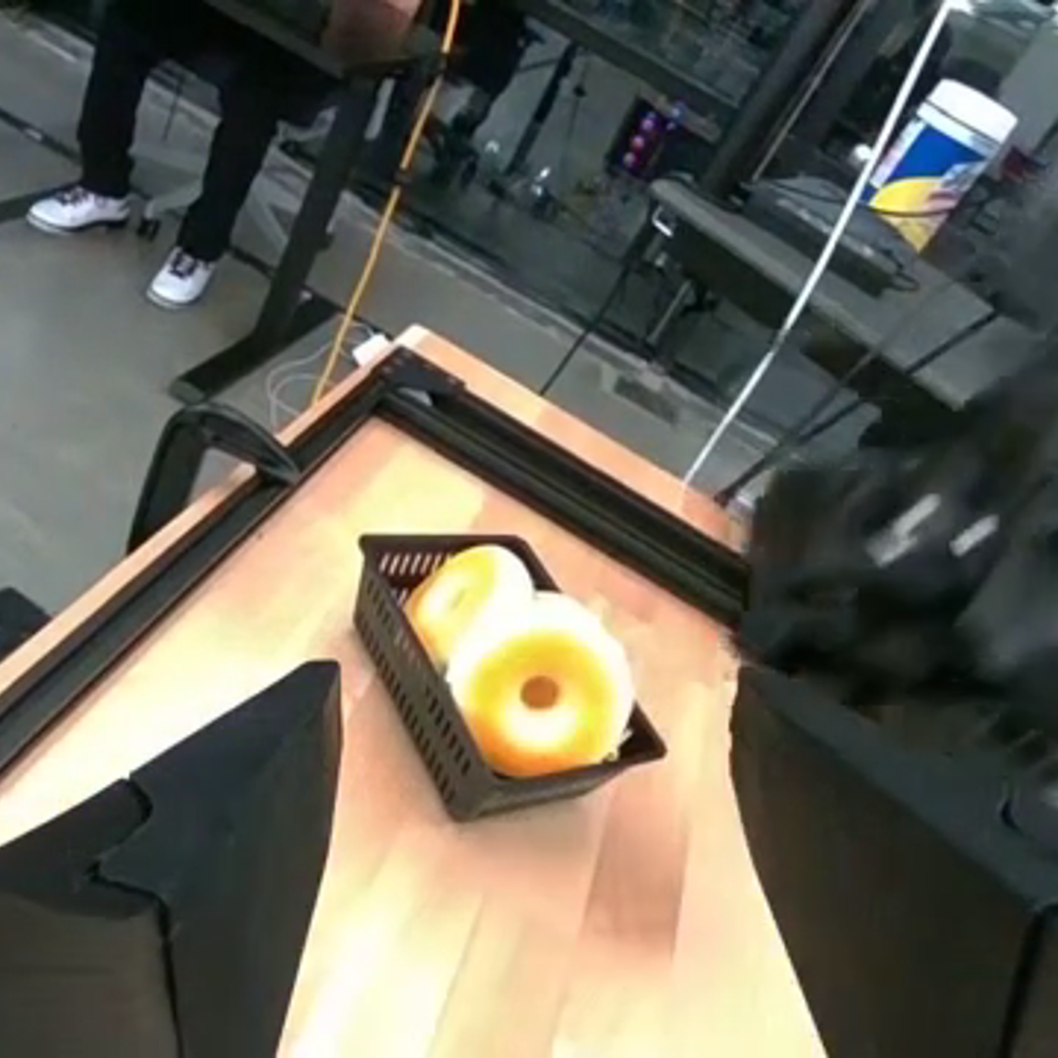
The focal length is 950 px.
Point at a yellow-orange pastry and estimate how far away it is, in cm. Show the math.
Location: (542, 689)
Endpoints: (467, 725), (622, 653)
Size in the image = sqrt((622 - 467)**2 + (725 - 653)**2) = 171 px
Actual size ~ 7.8 cm
Distance from the camera = focal length * actual size / size in the image = 950 * 7.8 / 171 = 43.3 cm
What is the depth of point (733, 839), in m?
0.525
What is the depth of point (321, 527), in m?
0.575
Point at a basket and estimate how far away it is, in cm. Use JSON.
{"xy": [398, 556], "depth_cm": 51.2}
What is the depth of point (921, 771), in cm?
7.8
